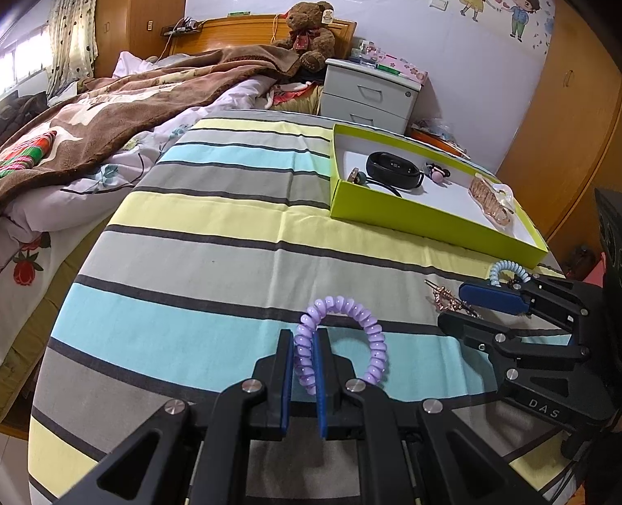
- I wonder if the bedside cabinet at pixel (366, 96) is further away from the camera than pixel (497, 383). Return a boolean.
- true
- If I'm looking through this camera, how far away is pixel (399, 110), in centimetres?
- around 86.8 cm
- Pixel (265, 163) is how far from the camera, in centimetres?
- around 24.6 cm
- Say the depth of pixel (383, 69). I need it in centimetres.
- around 94.6 cm
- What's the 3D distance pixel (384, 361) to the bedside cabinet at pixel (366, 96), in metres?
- around 1.054 m
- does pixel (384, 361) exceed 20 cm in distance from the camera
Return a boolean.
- false
